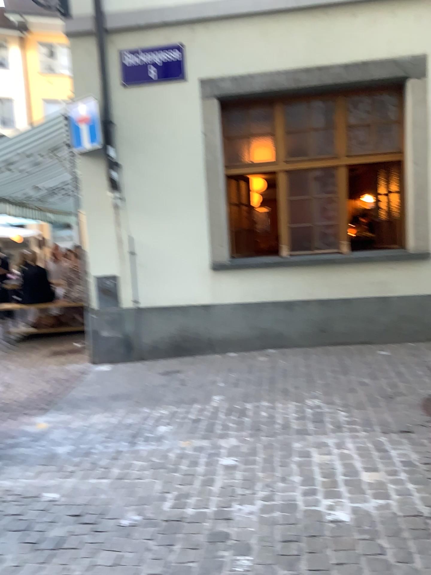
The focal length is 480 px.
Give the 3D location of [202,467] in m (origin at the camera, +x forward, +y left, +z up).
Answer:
(2.92, 0.08, -1.14)

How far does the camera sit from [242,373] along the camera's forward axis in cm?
486

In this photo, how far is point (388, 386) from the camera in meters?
4.02

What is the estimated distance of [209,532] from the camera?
2.25 m

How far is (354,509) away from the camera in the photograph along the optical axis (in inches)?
91.0

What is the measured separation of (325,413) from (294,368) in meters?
1.22

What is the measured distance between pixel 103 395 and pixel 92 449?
4.05 feet

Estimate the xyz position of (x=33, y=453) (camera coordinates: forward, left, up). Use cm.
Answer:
(342, 129, -123)

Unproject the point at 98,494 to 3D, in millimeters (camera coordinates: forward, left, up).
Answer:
(2709, 657, -1207)

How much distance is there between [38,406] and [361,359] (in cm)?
319

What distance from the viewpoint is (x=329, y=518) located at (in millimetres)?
2258

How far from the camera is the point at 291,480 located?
8.67 feet

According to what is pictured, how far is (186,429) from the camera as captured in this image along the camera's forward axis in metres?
3.57

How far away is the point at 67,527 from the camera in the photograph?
93.8 inches

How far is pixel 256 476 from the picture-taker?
2738 millimetres

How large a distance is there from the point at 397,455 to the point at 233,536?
46.9 inches
